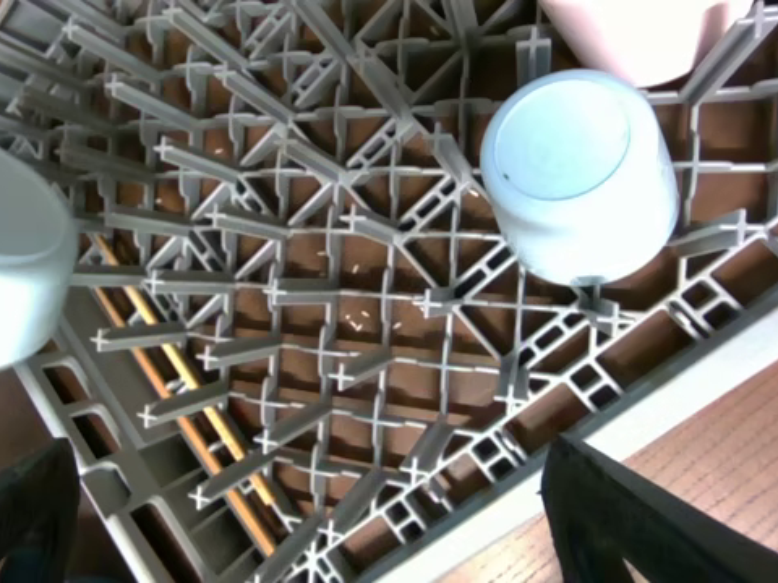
gripper has to go left to reach the pale pink cup at (641, 39)? Yes or no?
Answer: No
camera image wise should i go up or down to be aiming at the pale pink cup at (641, 39)
Answer: up
how far is the pale pink cup at (641, 39) in front of gripper along the direction its pointing
Use mm.
Answer: 171
